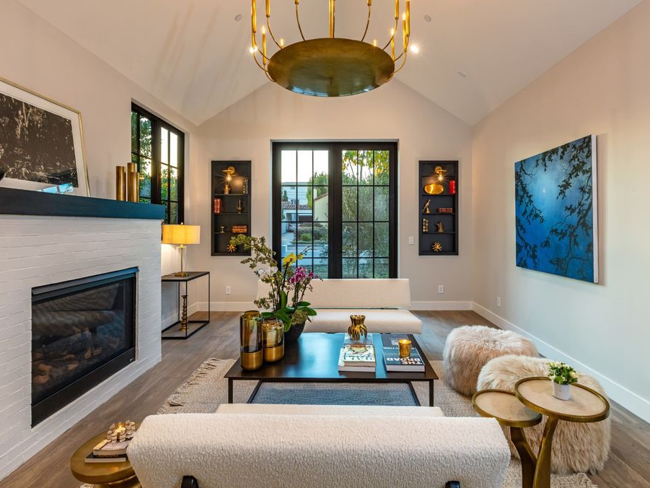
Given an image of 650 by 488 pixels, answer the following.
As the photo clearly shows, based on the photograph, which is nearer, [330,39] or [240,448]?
[240,448]

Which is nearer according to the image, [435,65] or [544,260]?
[544,260]

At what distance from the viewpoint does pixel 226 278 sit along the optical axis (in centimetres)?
537

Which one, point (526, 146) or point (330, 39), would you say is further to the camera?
point (526, 146)

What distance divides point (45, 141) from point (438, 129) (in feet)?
15.1

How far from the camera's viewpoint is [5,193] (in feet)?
6.24

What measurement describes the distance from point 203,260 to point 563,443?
4693 mm

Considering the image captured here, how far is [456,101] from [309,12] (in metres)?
2.20

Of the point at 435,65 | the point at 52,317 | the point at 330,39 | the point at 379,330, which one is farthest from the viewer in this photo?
the point at 435,65

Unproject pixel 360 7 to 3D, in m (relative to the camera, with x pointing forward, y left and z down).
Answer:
(4.15, -0.41, -2.69)

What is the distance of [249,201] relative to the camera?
5.37 metres

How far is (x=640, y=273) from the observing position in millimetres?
2348

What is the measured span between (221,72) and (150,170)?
1442 mm

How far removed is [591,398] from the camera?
132cm

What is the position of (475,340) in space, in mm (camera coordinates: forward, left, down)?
(2673, -1115, 713)

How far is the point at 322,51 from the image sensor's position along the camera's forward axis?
180cm

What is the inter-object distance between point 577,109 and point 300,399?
318 centimetres

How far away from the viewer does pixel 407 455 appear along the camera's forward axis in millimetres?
805

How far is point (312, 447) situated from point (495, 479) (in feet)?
1.38

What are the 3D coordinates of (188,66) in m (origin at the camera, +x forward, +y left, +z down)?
(4.00, 1.47, -1.91)

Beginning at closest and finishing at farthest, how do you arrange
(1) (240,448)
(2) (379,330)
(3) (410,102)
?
(1) (240,448) < (2) (379,330) < (3) (410,102)

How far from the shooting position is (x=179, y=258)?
193 inches

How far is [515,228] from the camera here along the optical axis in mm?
3985
